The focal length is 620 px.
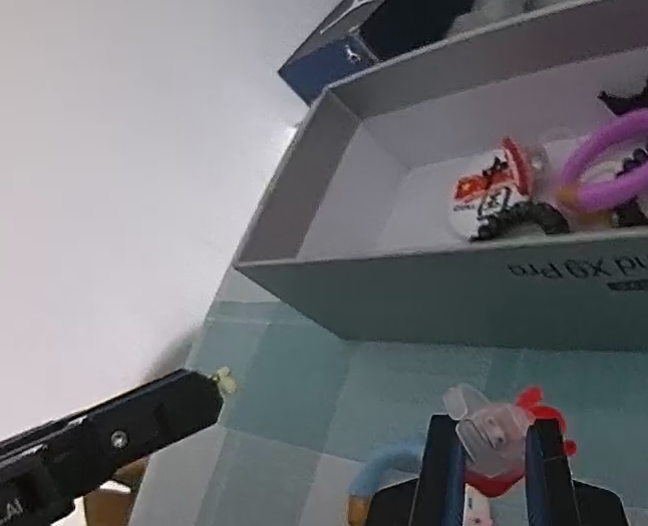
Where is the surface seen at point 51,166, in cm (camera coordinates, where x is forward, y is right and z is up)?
(95.6, -46.3, 15.5)

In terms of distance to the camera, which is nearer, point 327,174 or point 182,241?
point 327,174

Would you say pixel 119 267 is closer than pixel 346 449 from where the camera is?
No

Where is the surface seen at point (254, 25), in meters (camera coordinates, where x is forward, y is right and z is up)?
(1.152, -0.156, 0.458)

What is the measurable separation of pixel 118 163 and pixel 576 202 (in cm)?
96.0

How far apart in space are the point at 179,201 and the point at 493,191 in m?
0.913

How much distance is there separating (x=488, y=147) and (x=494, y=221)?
4.9cm

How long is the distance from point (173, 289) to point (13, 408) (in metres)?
0.358

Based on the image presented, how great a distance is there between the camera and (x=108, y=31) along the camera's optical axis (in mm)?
991

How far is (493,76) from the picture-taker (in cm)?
22.6

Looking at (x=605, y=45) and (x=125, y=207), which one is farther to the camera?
(x=125, y=207)

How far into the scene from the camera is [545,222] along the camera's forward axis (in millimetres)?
206

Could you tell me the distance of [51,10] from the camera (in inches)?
36.44

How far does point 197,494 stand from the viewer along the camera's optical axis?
296 mm

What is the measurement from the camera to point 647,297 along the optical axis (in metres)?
0.136

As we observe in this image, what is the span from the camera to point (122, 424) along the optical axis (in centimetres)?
17.7

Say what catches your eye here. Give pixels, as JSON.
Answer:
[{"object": "white charm", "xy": [476, 522]}]

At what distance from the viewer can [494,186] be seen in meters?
0.244
